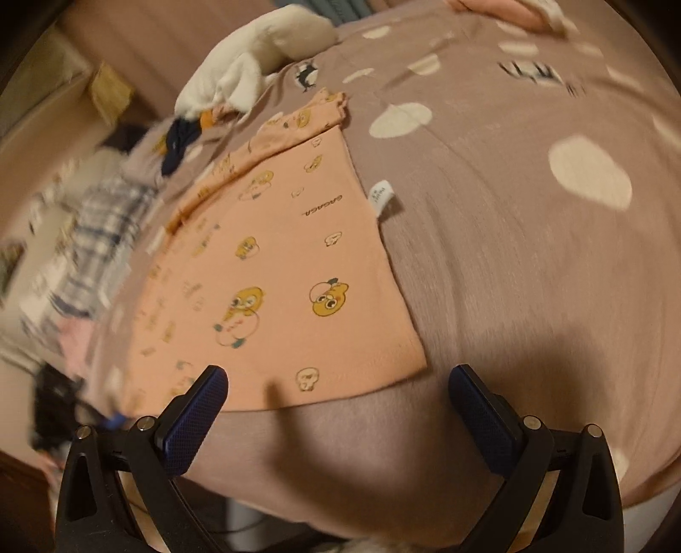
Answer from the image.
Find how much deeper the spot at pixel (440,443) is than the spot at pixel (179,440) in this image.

about 0.026 m

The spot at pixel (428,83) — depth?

about 0.222 m

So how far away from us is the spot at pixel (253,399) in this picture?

about 0.133 m

